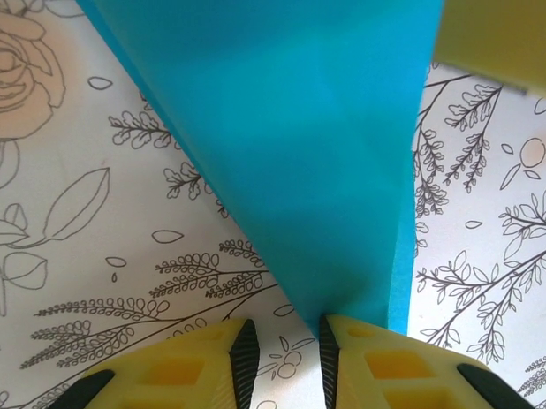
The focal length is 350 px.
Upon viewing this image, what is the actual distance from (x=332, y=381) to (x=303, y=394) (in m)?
0.021

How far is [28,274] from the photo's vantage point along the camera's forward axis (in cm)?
7.8

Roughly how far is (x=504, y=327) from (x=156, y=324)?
0.357ft

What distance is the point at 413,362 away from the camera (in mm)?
69

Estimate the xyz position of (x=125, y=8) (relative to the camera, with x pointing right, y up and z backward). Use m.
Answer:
(-0.030, 0.040, -0.070)

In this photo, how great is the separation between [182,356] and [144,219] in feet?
0.105

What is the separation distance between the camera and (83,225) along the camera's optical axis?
7.9cm

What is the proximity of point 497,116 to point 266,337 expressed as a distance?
9.0 cm

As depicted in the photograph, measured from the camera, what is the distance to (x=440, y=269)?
0.333ft

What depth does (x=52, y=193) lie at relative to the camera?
7.6 centimetres

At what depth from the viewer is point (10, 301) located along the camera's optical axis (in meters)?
0.079

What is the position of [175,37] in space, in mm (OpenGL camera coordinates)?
(-21, 35, -72)

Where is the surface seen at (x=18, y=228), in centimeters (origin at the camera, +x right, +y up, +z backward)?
(-5.6, -0.5, -7.6)

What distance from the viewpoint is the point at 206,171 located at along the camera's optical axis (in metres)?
0.082

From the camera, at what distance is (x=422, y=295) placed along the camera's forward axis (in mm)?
102

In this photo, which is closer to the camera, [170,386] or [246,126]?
[170,386]

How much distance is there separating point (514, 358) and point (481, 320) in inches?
0.88

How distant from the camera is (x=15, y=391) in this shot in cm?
8.3

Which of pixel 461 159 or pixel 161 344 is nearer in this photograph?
pixel 161 344

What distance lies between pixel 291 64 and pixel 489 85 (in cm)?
5.7
